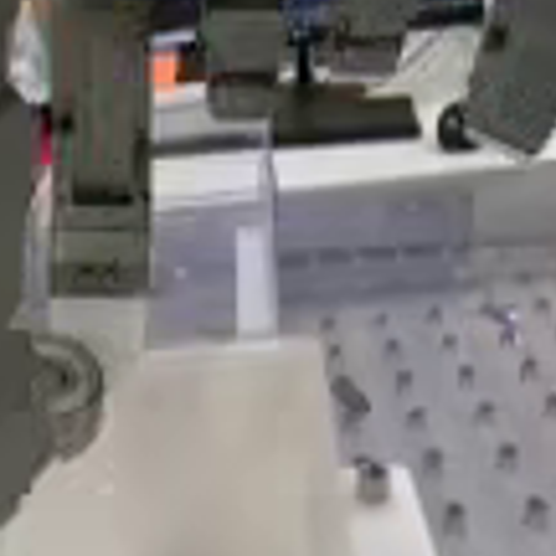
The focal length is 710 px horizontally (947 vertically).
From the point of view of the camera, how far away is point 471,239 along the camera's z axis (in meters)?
0.415

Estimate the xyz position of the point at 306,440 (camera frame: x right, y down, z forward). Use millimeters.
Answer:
(6, 27, 157)

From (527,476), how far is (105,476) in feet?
0.444

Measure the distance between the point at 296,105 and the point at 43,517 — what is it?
91.6 centimetres

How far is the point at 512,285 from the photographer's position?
0.357m

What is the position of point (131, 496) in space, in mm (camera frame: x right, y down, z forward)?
(-40, 45, 188)

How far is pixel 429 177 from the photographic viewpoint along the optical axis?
0.789m

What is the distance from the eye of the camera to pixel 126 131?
0.138 m

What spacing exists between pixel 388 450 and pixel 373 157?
25.37 inches

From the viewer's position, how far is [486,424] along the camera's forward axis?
0.259m

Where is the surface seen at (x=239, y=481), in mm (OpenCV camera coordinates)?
(-10, 41, 185)

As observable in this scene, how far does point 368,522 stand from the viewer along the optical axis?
0.207m

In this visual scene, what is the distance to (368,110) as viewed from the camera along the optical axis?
100.3 centimetres

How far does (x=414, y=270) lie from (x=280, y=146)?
574 millimetres

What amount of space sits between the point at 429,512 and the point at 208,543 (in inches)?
2.84

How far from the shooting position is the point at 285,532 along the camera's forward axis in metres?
0.189

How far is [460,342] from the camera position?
12.29 inches
